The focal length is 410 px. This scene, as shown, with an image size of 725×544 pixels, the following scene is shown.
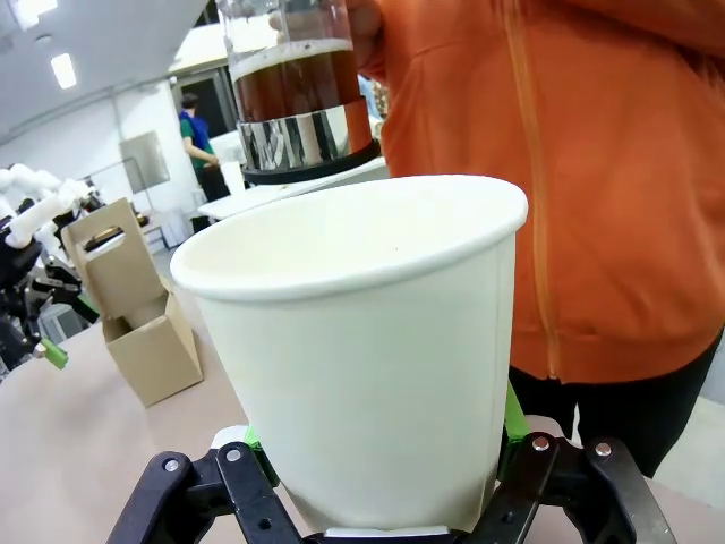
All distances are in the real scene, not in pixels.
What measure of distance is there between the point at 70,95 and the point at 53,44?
213.4 cm

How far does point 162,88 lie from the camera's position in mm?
5380

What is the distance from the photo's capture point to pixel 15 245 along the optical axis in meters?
0.320

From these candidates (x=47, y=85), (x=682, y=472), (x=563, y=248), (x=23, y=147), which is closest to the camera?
(x=563, y=248)

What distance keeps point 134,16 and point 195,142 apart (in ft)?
5.024

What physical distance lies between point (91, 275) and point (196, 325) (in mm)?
197

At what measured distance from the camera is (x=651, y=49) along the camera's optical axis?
0.584 ft

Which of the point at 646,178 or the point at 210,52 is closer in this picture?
the point at 646,178

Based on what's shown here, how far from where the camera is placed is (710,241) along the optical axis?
8.28 inches

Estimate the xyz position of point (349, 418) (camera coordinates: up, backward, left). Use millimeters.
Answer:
(-25, -73, 2)

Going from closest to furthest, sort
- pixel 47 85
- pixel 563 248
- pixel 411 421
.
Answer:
pixel 411 421 < pixel 563 248 < pixel 47 85

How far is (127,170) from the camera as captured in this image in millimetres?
5319

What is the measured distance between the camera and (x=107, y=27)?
2731mm

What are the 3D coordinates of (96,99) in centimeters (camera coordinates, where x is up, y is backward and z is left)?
(271.3, -478.6, 394.0)

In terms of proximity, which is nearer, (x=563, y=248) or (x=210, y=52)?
(x=563, y=248)

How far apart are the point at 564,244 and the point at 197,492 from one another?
259 mm

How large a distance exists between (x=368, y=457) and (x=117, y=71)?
586.9 centimetres

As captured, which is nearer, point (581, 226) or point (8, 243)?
point (581, 226)

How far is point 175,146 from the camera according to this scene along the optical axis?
568.5 cm

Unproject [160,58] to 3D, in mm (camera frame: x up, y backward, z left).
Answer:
(2967, -4444, 2685)

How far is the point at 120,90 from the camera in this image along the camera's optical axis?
16.361ft

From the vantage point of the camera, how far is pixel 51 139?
4.499 metres

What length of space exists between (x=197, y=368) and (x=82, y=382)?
0.253 m
